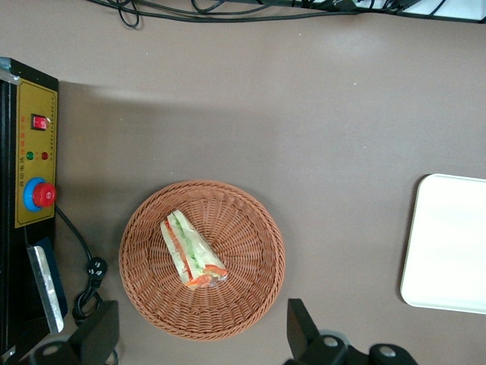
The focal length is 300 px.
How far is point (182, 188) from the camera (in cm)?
51.1
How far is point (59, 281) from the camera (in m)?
0.524
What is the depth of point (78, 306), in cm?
55.7
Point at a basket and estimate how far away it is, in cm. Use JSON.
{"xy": [241, 233], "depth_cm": 55.7}
